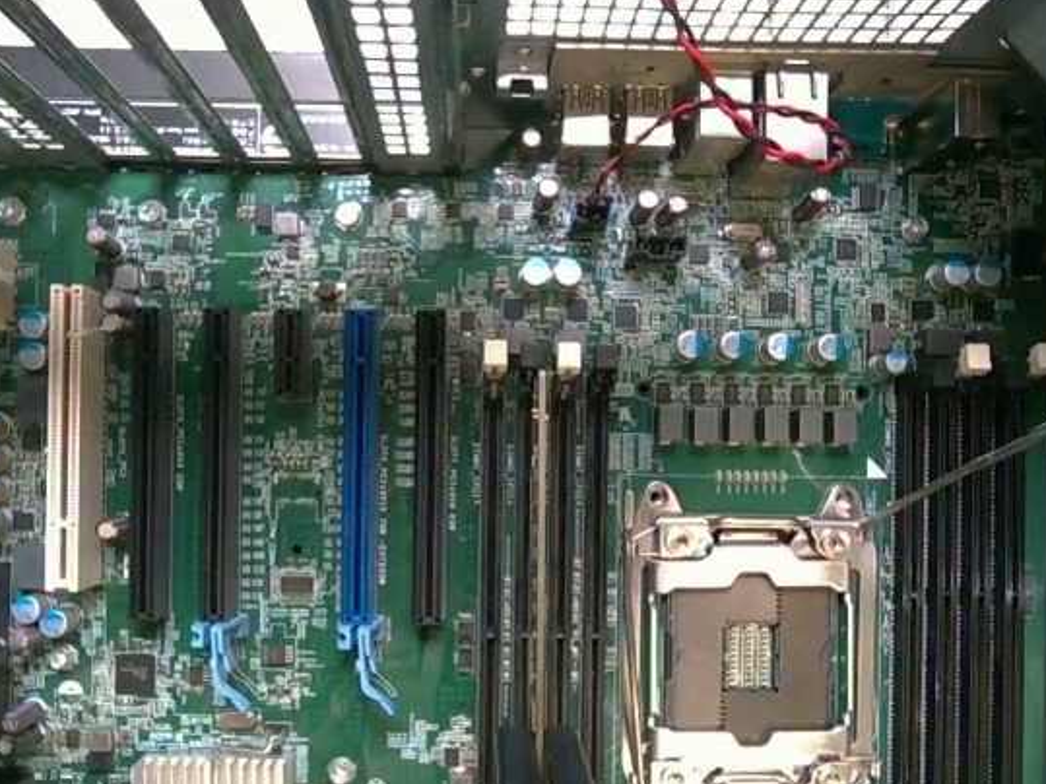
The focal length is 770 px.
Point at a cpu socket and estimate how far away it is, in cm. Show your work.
Pixel: (751, 649)
Edges: (621, 654), (876, 654)
Span in pixels = 876 - 621 = 255 px
True span: about 7.8 cm
Depth = focal length * true span / span in pixels = 770 * 7.8 / 255 = 23.6 cm
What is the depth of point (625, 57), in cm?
19.9
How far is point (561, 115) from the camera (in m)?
0.220
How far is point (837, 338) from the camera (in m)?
0.224
